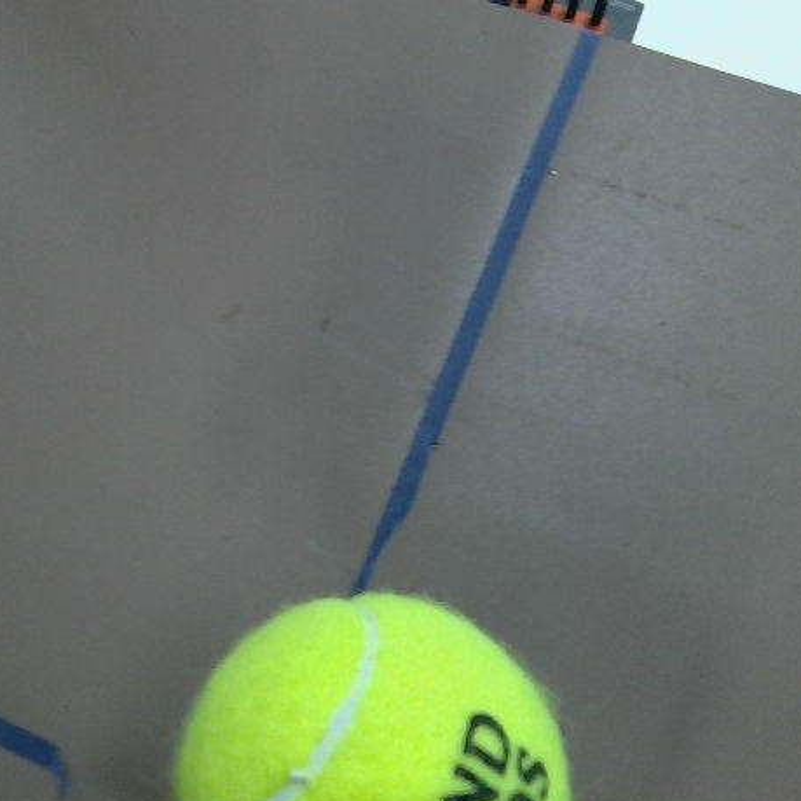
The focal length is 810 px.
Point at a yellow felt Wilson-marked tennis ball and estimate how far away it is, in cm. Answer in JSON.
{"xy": [367, 716], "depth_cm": 13.0}
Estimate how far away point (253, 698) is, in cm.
14.0
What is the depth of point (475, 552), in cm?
33.4
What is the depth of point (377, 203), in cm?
37.9
